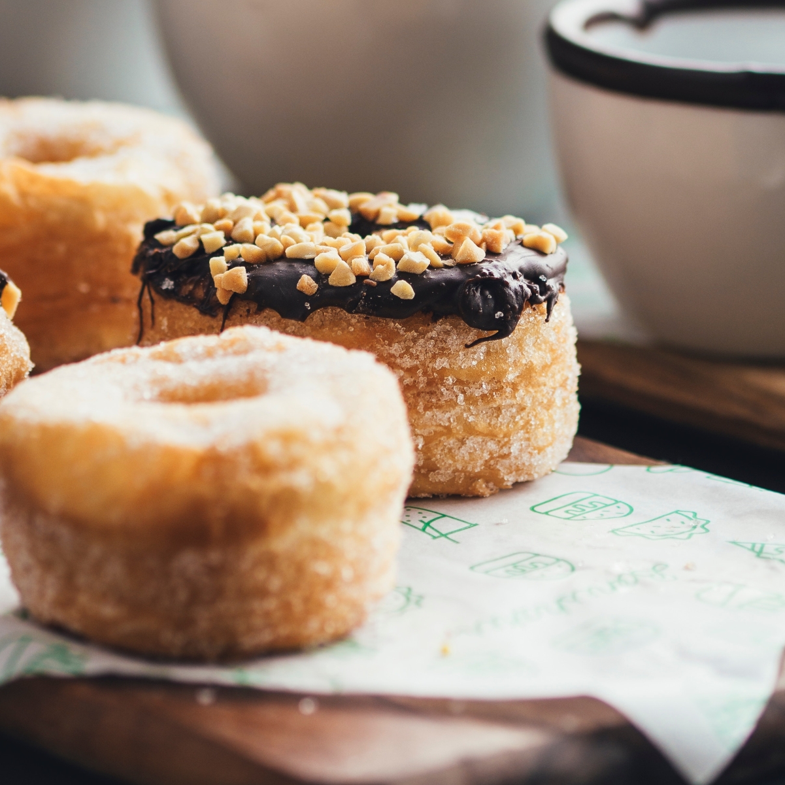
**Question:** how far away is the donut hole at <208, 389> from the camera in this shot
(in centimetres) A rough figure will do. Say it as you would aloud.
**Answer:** thirty-six centimetres

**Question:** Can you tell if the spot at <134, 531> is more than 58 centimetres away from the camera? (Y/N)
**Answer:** N

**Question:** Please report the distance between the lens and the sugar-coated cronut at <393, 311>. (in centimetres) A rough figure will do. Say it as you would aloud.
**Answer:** forty centimetres

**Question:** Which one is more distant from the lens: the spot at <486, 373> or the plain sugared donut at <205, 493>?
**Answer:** the spot at <486, 373>

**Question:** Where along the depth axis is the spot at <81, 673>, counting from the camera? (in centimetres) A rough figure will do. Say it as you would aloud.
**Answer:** thirty-four centimetres

